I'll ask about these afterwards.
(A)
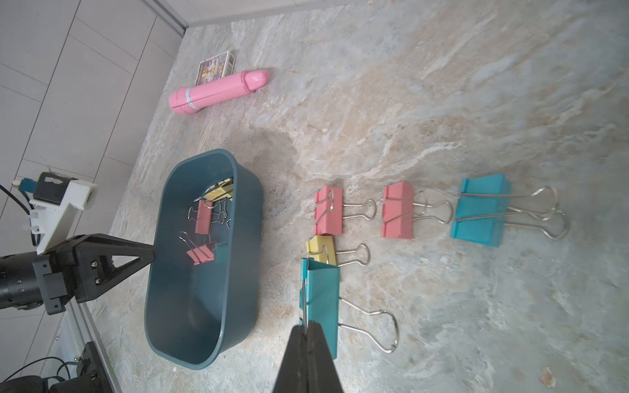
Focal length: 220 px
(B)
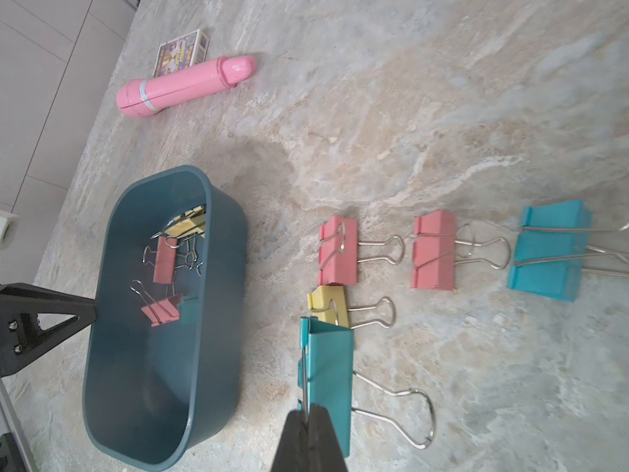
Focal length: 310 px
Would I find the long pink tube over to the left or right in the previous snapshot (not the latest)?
Left

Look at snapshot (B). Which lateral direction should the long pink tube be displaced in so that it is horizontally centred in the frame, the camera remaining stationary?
Right

